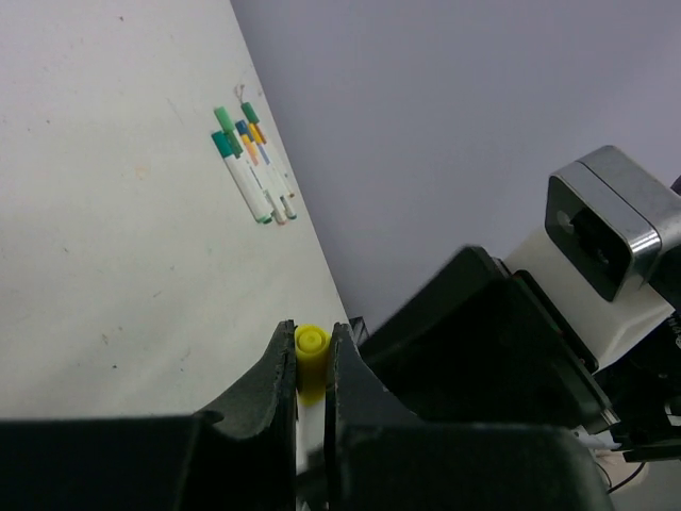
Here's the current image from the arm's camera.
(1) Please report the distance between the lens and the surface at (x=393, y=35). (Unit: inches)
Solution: 25.1 inches.
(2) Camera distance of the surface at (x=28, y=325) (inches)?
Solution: 9.5 inches.
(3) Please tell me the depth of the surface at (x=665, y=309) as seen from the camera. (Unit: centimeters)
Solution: 14.2 centimeters.
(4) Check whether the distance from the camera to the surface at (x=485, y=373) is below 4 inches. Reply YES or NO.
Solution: NO.
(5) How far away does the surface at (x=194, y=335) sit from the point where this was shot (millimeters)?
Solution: 372 millimeters.
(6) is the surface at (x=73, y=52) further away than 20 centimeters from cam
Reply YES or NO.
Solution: YES.
